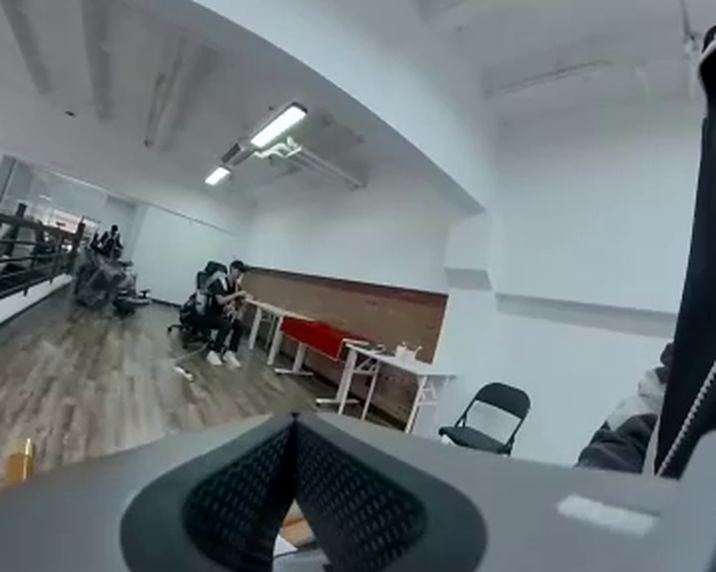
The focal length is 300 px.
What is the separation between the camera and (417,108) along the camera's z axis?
1801 mm

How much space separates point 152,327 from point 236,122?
3.312m

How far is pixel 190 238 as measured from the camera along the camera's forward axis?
16.750 ft

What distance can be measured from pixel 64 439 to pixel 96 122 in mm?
6128

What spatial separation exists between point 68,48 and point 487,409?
638.7 cm

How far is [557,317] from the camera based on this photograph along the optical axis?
217.0cm

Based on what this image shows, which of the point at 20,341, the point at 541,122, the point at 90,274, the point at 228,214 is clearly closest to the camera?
the point at 20,341

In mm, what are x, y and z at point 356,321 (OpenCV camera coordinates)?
(-18, 444, 3735)

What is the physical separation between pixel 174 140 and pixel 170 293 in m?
3.012

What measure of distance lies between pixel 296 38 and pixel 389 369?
117.09 inches

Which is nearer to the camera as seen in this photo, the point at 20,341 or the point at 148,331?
the point at 20,341

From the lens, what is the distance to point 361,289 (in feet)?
12.387

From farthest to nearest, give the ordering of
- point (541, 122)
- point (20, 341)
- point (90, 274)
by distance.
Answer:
point (90, 274) > point (541, 122) > point (20, 341)

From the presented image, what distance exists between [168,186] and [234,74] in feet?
10.233

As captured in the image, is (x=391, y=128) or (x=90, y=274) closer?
(x=391, y=128)

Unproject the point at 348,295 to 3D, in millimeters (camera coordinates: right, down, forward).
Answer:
(-125, 130, 3930)

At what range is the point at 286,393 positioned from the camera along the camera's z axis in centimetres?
300.6

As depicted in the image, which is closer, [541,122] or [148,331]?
[541,122]

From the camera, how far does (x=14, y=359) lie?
1.238m

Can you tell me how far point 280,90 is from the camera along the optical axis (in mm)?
3038

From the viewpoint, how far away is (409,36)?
172.7 cm

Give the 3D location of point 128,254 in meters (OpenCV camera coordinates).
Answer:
(-4.381, -0.588, 4.673)

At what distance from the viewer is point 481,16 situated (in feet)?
5.752
